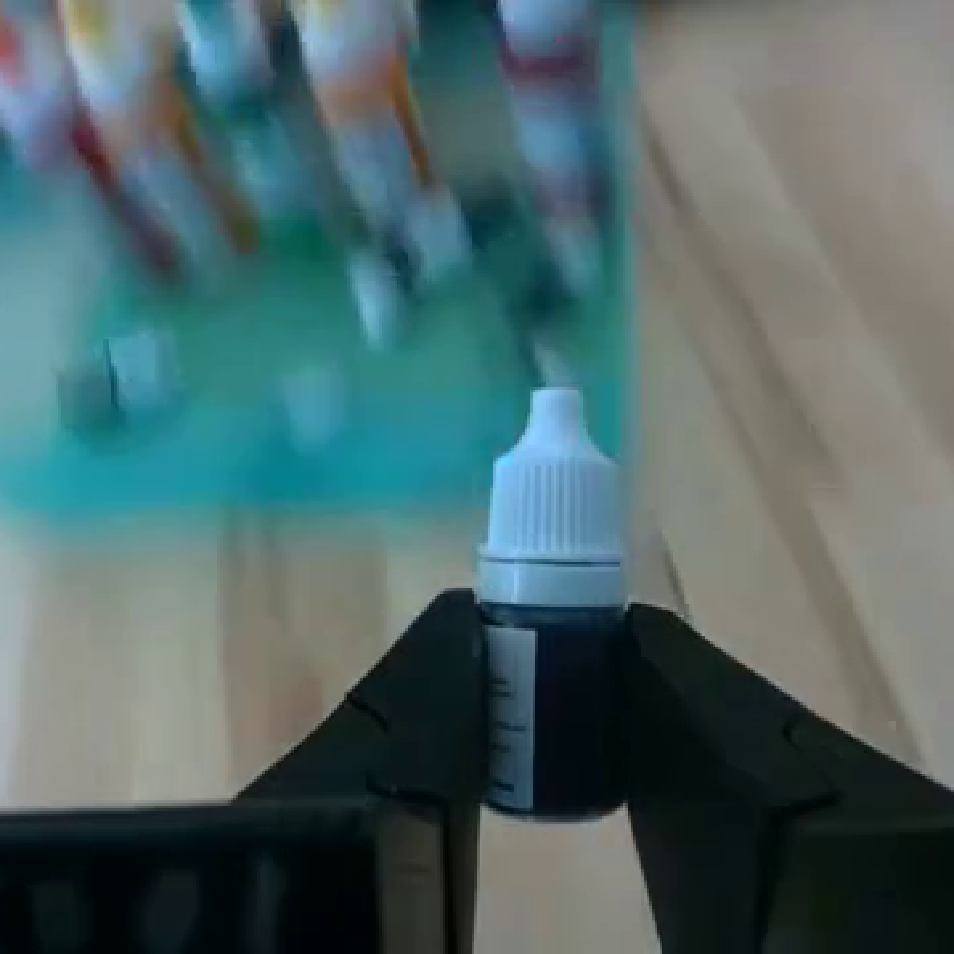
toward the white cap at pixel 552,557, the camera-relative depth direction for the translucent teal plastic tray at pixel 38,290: closer
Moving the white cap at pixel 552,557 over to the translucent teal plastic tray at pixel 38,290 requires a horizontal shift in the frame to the left.
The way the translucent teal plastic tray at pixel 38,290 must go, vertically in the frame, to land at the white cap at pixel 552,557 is down.
